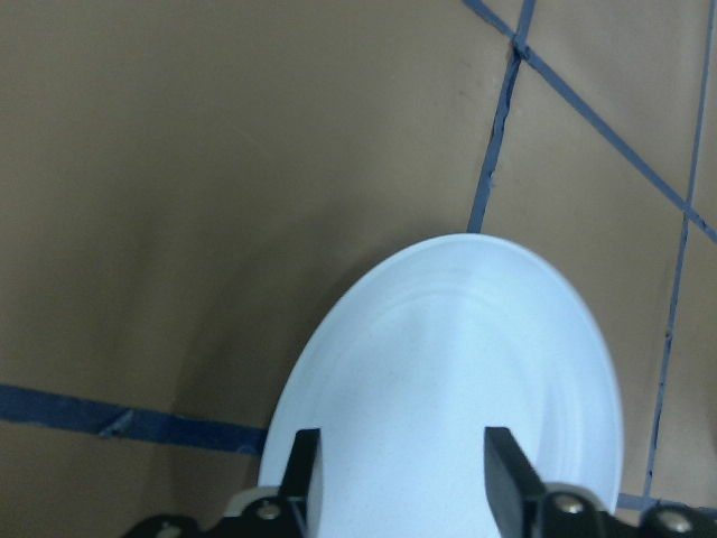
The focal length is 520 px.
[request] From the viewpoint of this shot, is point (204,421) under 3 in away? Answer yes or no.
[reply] no
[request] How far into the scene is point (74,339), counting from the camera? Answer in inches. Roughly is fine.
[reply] 6 in
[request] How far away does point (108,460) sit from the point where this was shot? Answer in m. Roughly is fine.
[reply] 0.17 m
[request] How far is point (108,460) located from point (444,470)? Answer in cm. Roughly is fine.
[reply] 15 cm
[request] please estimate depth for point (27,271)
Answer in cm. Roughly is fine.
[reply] 15 cm
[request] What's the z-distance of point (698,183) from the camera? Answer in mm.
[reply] 443 mm
